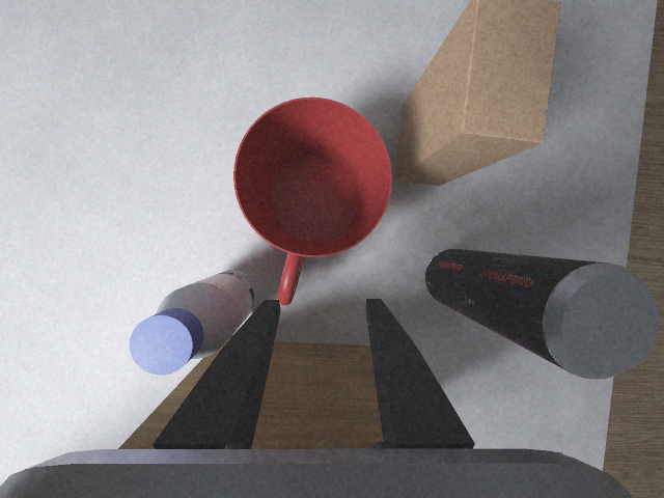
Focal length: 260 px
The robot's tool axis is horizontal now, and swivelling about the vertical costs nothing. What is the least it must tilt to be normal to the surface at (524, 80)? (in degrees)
90
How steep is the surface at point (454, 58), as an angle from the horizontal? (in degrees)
90
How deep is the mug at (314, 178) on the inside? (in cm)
8.3
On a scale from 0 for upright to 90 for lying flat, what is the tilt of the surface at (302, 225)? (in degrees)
90
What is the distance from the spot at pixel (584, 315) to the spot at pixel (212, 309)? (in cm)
18.3
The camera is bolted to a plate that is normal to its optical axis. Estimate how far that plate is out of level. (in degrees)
4
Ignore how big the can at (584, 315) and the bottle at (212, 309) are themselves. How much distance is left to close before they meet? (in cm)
15.4
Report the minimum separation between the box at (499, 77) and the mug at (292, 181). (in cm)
2.9
